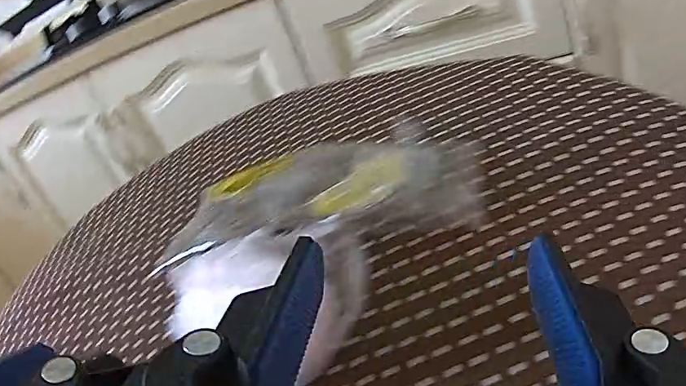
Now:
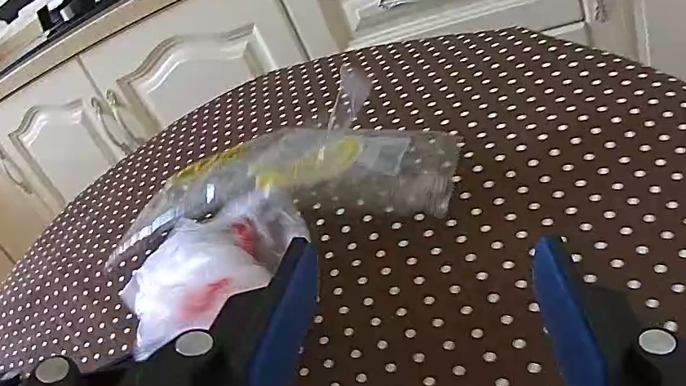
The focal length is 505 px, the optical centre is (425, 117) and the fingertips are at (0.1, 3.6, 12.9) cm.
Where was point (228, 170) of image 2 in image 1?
[270, 187]
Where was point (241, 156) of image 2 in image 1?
[278, 173]
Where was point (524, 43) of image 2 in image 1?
[529, 68]
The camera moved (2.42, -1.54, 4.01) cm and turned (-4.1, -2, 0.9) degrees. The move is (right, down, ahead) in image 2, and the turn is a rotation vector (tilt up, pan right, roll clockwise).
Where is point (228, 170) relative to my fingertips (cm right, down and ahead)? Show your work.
In image 1: (270, 187)
Lens distortion: too large to triangulate
Depth by eye ≈ 25.4 cm
Right of the camera ≈ -10.5 cm
Down from the camera ≈ 2.8 cm
From the fingertips = (right, down, depth) - fingertips = (-10.5, 2.8, 25.4) - (0.1, 3.6, 12.9) = (-10.6, -0.8, 12.5) cm
If I closed now, would that point be between the fingertips? no
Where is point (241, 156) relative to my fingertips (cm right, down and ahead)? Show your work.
In image 1: (278, 173)
Lens distortion: too large to triangulate
Depth by eye ≈ 26.2 cm
Right of the camera ≈ -10.1 cm
Down from the camera ≈ 2.1 cm
From the fingertips = (right, down, depth) - fingertips = (-10.1, 2.1, 26.2) - (0.1, 3.6, 12.9) = (-10.2, -1.5, 13.3) cm
If I closed now, would that point be between the fingertips? no
